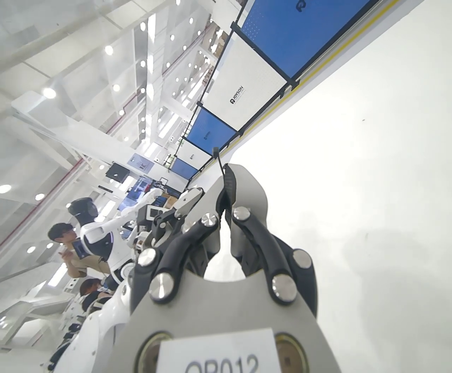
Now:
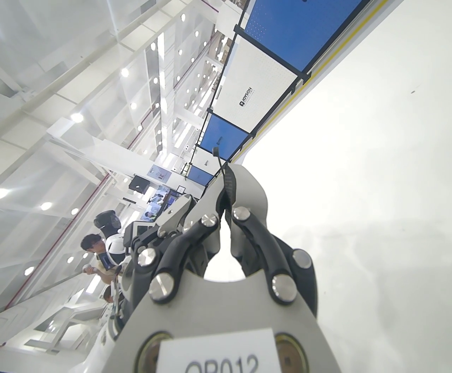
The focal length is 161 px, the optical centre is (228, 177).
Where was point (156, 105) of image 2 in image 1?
[142, 90]
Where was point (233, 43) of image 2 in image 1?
[228, 39]
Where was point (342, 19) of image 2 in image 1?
[331, 34]
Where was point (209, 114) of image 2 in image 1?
[199, 108]
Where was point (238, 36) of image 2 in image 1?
[234, 33]
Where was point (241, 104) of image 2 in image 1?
[232, 101]
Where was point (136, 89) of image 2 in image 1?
[120, 70]
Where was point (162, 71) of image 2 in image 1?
[150, 55]
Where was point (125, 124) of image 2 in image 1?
[105, 106]
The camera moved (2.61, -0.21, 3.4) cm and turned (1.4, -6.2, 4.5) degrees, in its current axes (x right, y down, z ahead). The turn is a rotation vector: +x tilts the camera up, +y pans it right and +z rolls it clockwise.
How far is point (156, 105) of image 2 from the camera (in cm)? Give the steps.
Same point in image 1: (142, 90)
Lens distortion: small
Corrected for the turn = (142, 90) rotated by (-1.4, 6.2, -4.5) degrees = (158, 105)
Shift in x = 158 − 156 = 2 px, too small to triangulate
Depth ≈ 593.2 cm
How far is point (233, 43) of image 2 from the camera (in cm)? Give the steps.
Same point in image 1: (228, 39)
Lens distortion: small
Corrected for the turn = (228, 39) rotated by (-1.4, 6.2, -4.5) degrees = (235, 45)
Shift in x = 235 − 233 = 2 px, too small to triangulate
Depth ≈ 207.3 cm
